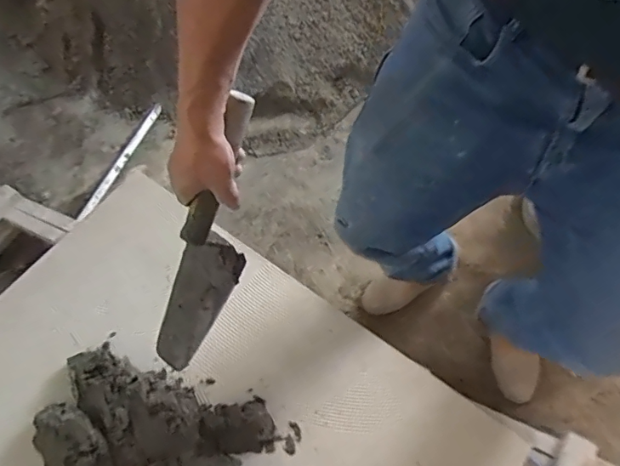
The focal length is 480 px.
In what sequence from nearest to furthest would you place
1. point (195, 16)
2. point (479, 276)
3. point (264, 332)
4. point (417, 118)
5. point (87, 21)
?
point (195, 16) → point (417, 118) → point (264, 332) → point (479, 276) → point (87, 21)

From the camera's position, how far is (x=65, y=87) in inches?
52.27

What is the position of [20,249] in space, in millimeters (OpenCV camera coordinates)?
(-655, 37, 1104)

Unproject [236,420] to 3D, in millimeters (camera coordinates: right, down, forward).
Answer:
(-122, 314, 809)

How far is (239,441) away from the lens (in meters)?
0.83

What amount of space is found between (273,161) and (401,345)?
22.26 inches

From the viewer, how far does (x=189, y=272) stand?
2.184 ft

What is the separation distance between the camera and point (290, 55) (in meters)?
1.27

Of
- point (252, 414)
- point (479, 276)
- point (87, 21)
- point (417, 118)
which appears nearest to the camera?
point (417, 118)

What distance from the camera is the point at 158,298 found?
95.7 centimetres

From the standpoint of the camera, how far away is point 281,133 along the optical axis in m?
1.27

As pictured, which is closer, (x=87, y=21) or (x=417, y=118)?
(x=417, y=118)

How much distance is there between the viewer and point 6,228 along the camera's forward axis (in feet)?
3.55

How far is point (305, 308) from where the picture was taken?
95.6 centimetres

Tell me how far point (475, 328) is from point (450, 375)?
126 millimetres

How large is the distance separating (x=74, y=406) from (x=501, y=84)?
32.26 inches

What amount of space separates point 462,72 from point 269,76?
2.779 ft

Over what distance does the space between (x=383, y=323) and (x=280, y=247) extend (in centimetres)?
30.5

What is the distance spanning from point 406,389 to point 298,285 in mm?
288

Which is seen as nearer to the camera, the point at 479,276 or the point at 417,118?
the point at 417,118

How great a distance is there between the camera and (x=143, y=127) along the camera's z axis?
127.8cm

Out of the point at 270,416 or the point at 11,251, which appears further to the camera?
the point at 11,251

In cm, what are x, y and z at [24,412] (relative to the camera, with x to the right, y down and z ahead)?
(-49.8, 31.2, 85.3)
